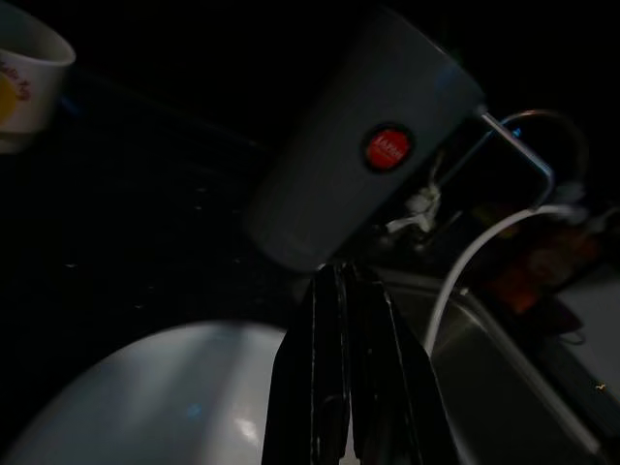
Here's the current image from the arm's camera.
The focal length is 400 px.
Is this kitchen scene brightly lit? No, it's very dark.
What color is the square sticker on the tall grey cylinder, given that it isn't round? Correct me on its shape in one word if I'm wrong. Round
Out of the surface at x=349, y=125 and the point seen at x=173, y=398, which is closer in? point seen at x=173, y=398
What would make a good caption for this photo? A dim kitchen counter beside a metal sink, with dark gripper fingers reaching over a pale round dish.
